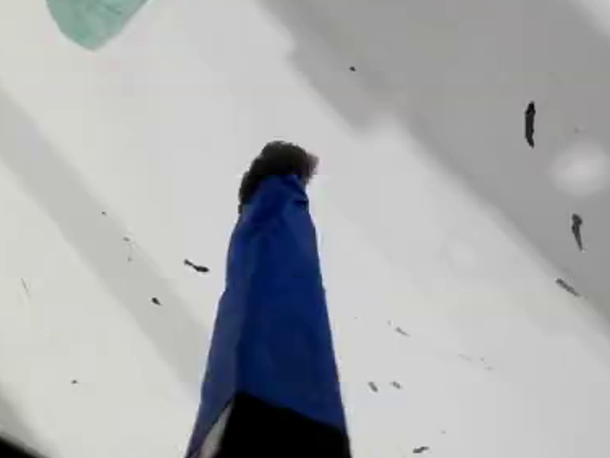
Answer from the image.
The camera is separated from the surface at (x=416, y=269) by 23 cm.
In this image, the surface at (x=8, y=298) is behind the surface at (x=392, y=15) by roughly 15 cm.
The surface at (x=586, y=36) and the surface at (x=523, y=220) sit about 5 cm from each other.
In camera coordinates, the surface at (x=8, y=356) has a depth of 38 cm.
